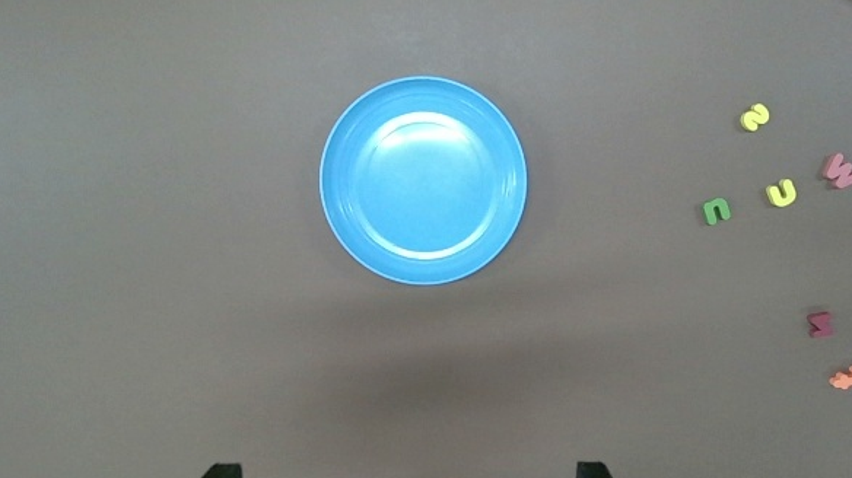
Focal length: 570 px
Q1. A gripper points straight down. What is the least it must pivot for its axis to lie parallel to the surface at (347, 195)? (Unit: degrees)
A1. 69

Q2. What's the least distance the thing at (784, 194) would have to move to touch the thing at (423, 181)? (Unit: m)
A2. 0.245

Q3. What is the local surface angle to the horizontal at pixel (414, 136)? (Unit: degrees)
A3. 1

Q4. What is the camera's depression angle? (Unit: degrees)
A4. 82

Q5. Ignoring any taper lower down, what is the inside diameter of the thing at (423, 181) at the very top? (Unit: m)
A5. 0.185

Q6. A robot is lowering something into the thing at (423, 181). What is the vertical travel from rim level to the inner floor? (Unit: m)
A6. 0.015

